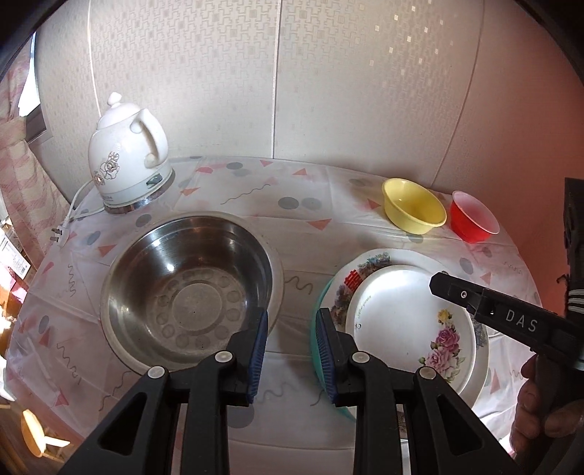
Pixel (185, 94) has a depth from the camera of 301 mm.
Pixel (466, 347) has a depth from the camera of 168 mm.
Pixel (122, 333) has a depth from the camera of 146 mm.
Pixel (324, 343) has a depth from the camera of 91 mm.
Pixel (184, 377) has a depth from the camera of 68 mm.
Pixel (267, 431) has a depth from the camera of 144 mm.
